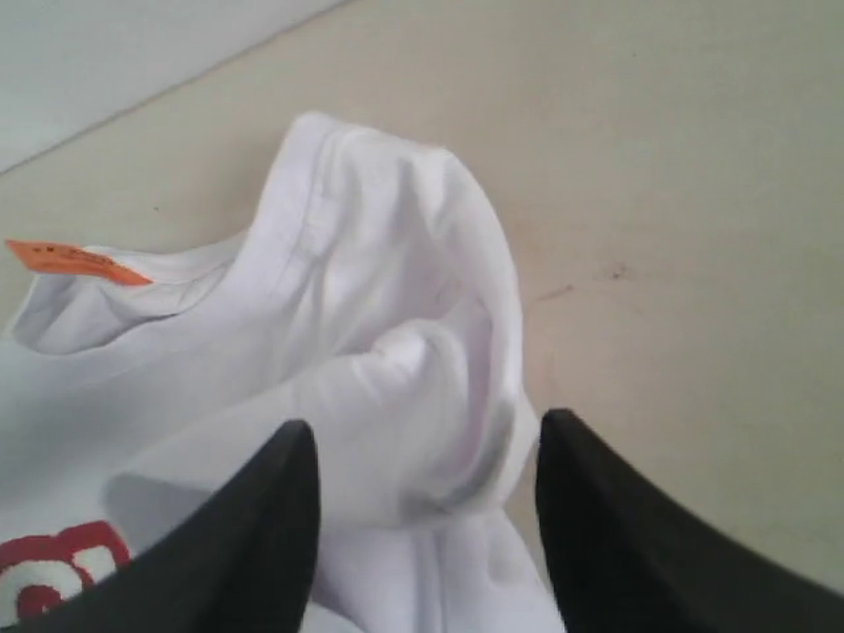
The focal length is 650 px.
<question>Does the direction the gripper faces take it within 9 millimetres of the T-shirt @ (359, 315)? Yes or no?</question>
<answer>No.</answer>
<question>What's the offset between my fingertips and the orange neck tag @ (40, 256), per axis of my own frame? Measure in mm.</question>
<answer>left 121, up 10, forward 100</answer>
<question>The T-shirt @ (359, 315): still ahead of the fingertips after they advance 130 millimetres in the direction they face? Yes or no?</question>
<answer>No.</answer>
